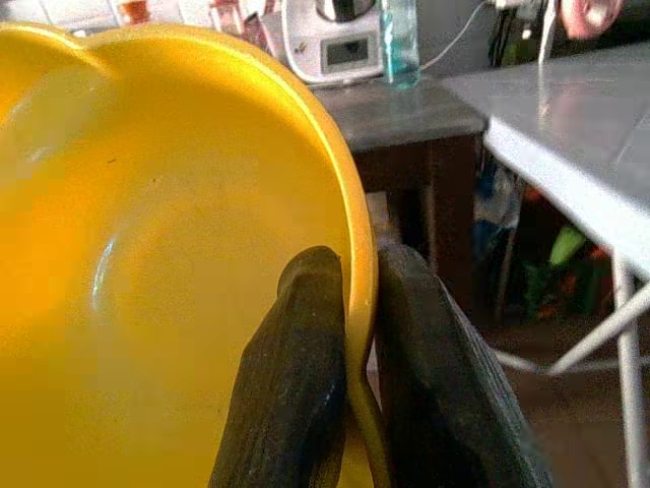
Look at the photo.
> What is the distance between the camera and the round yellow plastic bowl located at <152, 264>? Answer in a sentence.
I'd estimate 5.5 inches.
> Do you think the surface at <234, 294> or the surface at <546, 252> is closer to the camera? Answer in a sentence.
I'd say the surface at <234, 294>.
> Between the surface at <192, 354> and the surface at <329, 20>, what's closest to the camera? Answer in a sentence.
That would be the surface at <192, 354>.
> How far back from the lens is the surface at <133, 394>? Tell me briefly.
5.3 inches.
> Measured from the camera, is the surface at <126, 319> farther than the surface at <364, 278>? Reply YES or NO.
YES
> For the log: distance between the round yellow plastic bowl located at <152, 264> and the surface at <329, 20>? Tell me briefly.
35.2 inches
